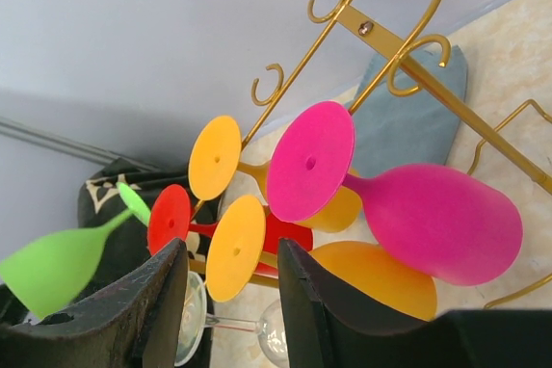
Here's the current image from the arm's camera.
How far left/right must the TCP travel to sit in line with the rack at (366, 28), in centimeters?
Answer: 7.8 centimeters to the right.
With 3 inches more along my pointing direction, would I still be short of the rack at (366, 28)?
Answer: Yes.
